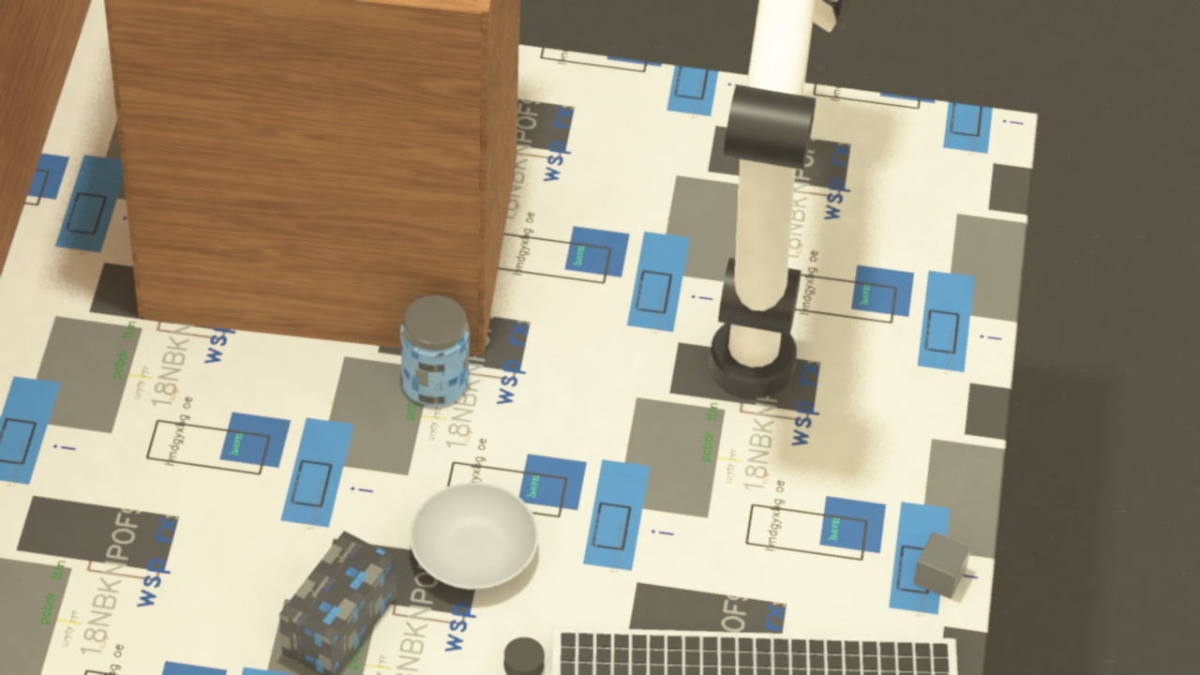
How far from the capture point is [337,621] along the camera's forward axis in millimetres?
3701

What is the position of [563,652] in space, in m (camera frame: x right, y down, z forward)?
(-0.038, 0.336, 3.759)

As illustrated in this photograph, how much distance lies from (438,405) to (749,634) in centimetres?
45.7

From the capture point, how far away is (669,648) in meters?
3.768

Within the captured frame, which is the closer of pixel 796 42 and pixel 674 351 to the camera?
pixel 796 42

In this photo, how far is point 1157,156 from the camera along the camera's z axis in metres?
5.202

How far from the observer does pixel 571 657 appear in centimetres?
375.6

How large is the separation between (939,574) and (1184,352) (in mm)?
1272

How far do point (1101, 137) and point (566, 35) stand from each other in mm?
812

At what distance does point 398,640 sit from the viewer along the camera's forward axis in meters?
3.782

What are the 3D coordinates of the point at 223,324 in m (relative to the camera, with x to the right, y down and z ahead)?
(-0.430, -0.014, 4.029)

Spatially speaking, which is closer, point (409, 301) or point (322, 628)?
point (322, 628)

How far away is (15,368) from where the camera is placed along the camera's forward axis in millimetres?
3989

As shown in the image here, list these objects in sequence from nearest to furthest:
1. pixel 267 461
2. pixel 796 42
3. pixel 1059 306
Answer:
pixel 796 42 < pixel 267 461 < pixel 1059 306

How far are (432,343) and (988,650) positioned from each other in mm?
1117

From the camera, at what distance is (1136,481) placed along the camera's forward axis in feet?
15.861

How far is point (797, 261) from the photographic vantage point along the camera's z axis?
162.42 inches
